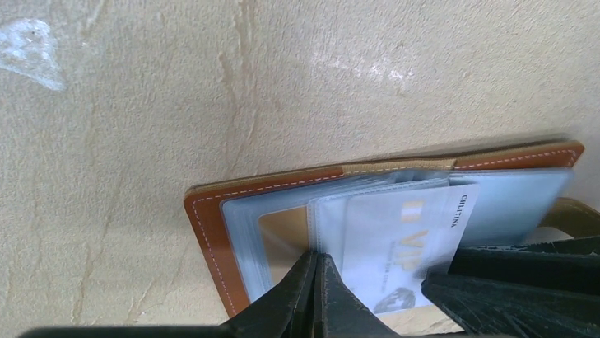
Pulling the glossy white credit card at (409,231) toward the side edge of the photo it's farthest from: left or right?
Left.
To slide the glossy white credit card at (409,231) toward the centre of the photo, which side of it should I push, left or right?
Right.
